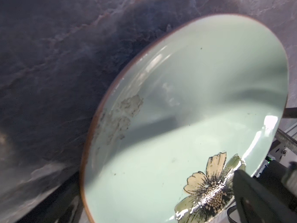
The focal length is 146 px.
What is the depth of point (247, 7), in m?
0.13
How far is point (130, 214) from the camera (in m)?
0.11
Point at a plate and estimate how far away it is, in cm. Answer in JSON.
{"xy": [183, 115], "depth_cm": 11.5}
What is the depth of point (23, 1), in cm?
6.2
